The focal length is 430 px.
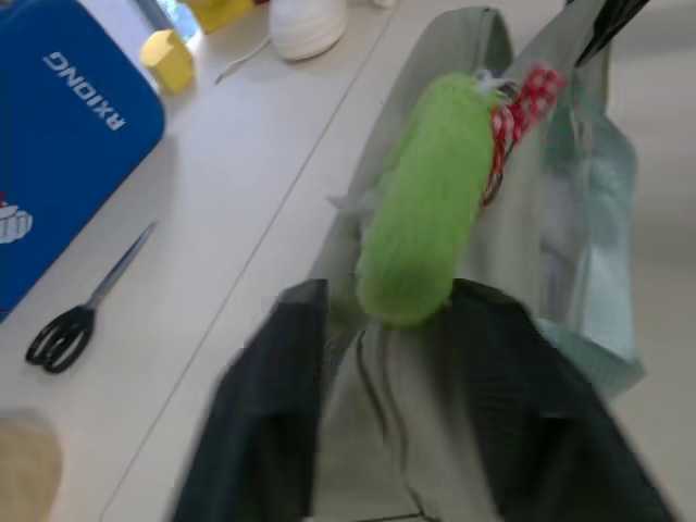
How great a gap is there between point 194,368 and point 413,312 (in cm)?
26.8

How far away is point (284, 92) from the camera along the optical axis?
0.51 meters

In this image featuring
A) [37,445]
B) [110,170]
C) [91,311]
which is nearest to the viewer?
[37,445]

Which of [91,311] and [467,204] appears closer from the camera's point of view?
[467,204]

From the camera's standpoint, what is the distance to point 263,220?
1.270ft

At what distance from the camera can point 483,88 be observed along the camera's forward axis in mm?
110

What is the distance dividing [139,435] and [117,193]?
12.32 inches

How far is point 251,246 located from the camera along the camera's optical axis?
0.37 metres

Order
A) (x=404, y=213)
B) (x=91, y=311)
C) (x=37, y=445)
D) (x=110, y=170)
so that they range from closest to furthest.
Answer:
(x=404, y=213)
(x=37, y=445)
(x=91, y=311)
(x=110, y=170)

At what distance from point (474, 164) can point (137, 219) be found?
441 mm

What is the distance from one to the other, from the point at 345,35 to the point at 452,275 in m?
0.54

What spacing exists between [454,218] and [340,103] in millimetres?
398

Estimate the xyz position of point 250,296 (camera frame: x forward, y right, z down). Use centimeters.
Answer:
(33.9, -7.6, 2.7)

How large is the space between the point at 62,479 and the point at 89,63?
0.40 metres

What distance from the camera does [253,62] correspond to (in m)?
0.58

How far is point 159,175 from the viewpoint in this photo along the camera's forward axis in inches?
19.41

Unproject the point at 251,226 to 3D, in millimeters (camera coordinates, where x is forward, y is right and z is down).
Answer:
(387, -86, -32)

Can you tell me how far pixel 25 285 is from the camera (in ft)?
1.45

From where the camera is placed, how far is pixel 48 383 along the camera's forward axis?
1.178ft

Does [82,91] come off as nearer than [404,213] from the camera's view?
No

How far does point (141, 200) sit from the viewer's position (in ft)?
1.56

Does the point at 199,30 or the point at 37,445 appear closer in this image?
the point at 37,445

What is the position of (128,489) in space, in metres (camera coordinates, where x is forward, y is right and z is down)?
(0.276, -0.142, 0.149)
